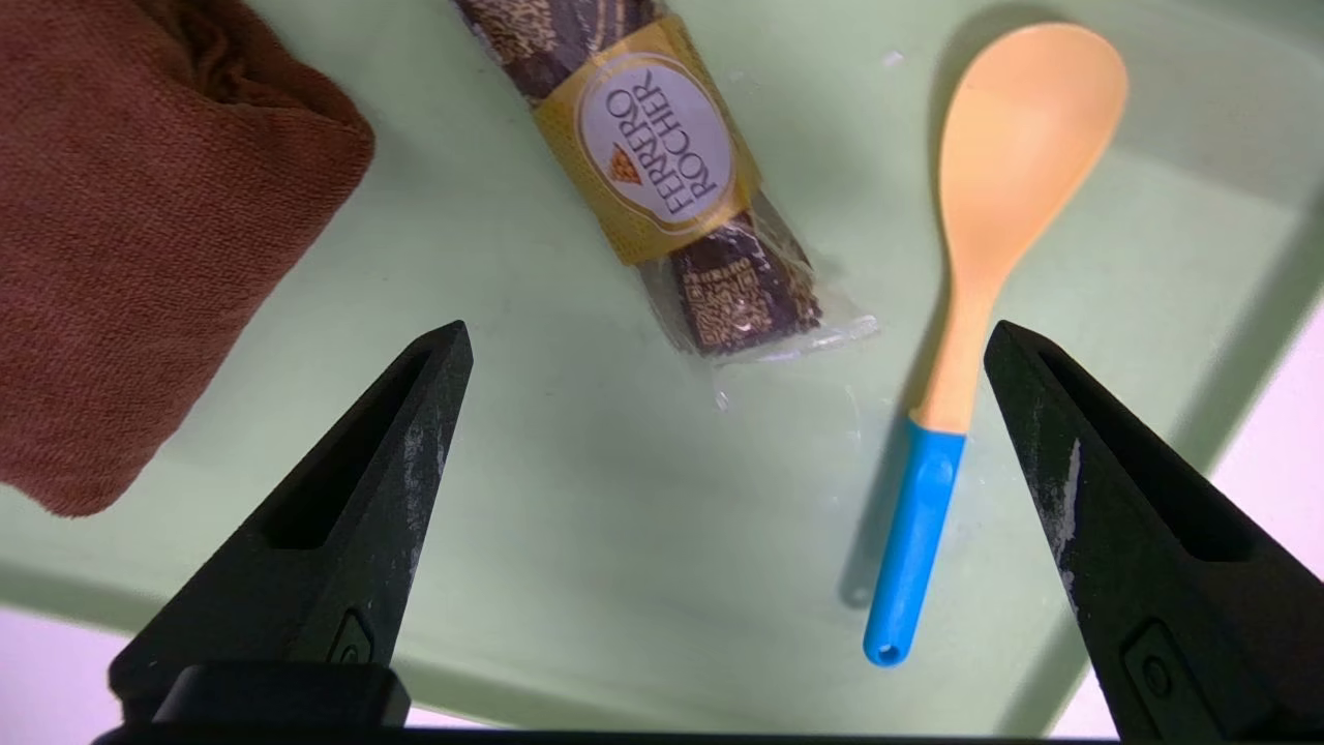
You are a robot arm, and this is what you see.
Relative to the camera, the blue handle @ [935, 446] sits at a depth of 185mm.
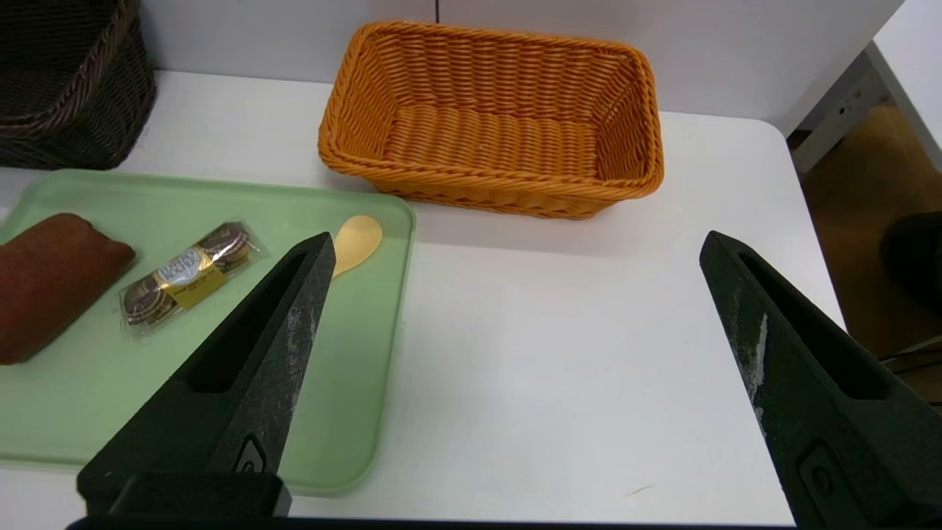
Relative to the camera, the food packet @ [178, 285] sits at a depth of 393mm.
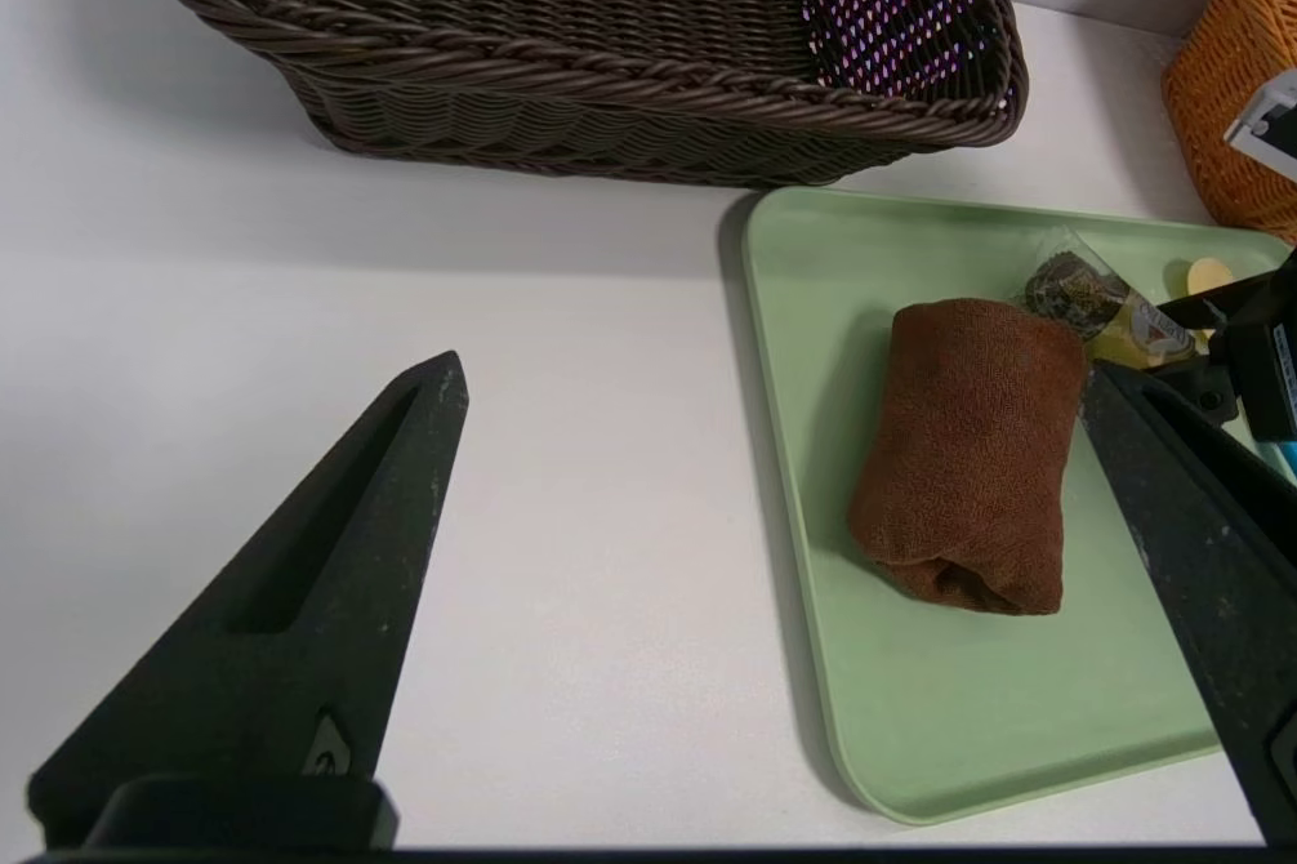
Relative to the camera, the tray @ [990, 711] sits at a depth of 332mm.
